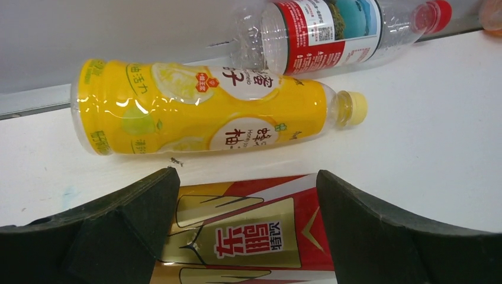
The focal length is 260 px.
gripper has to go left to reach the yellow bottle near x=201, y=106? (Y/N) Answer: Y
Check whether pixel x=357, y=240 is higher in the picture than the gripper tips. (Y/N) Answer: N
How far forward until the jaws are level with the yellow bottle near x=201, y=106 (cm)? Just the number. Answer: 4.3
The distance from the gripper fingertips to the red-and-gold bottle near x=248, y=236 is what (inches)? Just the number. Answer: 1.4
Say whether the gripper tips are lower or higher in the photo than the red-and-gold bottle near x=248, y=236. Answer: higher
